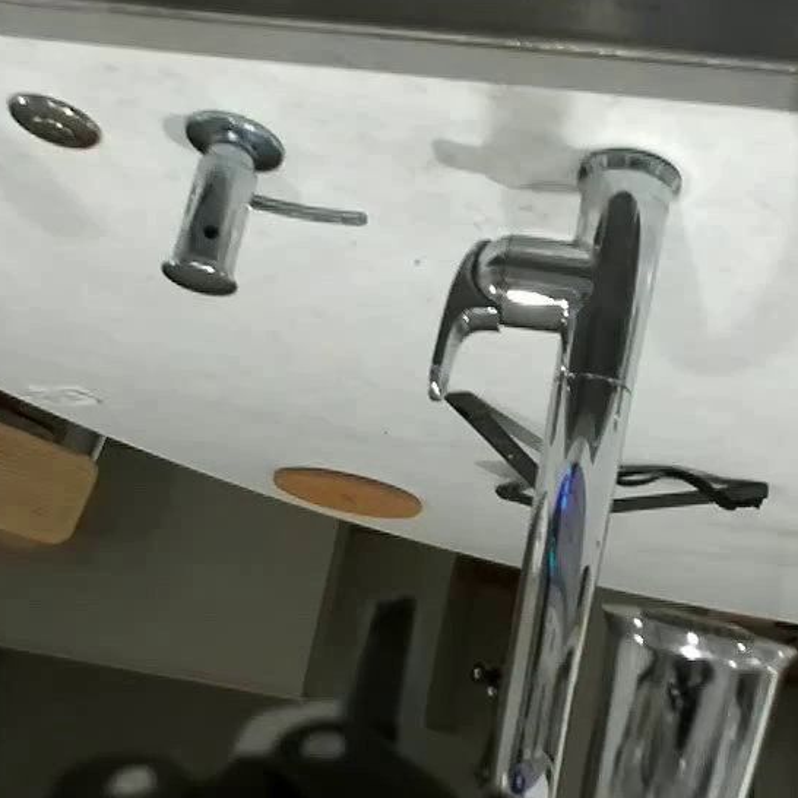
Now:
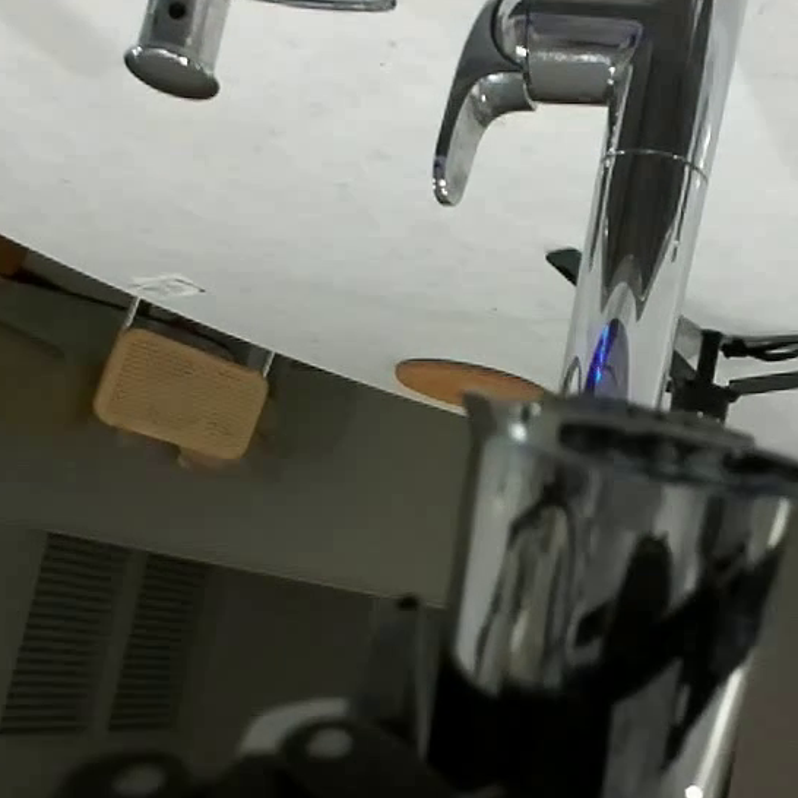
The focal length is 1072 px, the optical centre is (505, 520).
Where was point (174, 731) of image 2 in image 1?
out of view
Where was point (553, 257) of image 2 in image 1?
[451, 399]
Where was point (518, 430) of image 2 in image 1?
[652, 636]
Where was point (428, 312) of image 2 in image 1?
[323, 431]
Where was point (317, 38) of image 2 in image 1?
[289, 233]
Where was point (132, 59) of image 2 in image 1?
[168, 265]
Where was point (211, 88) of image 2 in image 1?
[229, 288]
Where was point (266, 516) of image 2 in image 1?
[79, 600]
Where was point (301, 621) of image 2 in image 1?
[106, 709]
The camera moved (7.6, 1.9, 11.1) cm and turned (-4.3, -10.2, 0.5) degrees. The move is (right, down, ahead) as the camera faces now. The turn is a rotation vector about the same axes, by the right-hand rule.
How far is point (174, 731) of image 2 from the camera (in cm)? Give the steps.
In image 1: out of view, so can't triangulate
Estimated depth ~ 717.0 cm
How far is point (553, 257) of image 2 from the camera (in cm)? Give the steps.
In image 1: (451, 399)
Lens distortion: small
Without the rotation = (451, 399) rotated by (4.3, 10.2, -0.5) degrees = (642, 315)
Parallax in x = 642 - 553 = 89 px
Pixels from centre = 642 - 505 = 137 px
Depth = (focal length * move right - pixels from centre * move ahead) / parallax = (1072 * 7.6 - 137 * 11.1) / 89 = (8147.2 - 1520.7) / 89 = 6626.5 / 89 = 74.5 cm
